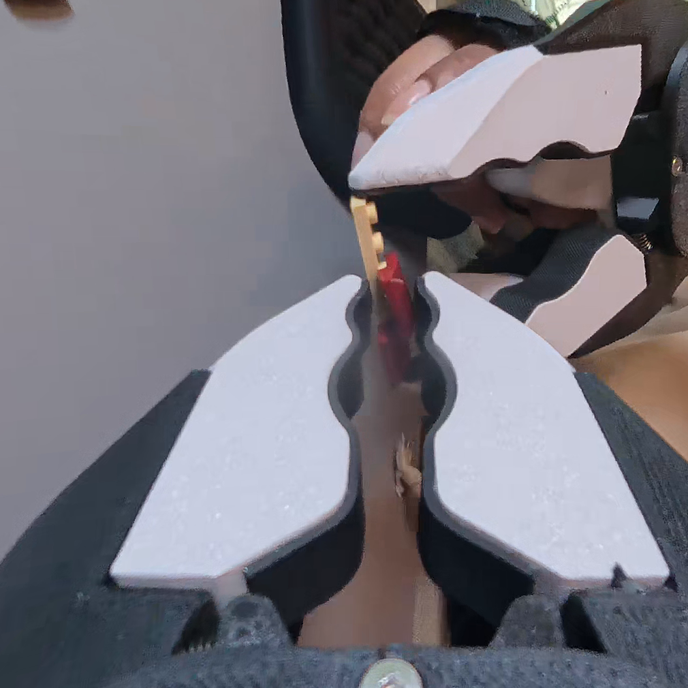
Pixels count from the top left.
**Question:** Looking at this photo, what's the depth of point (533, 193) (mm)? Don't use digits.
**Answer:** one hundred eighty-three millimetres

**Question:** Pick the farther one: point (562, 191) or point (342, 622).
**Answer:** point (342, 622)

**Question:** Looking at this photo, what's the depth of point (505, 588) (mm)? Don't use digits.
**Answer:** sixty-seven millimetres

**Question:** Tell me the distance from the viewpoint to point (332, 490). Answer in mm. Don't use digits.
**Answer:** seventy-five millimetres

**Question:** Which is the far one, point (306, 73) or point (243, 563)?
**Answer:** point (306, 73)

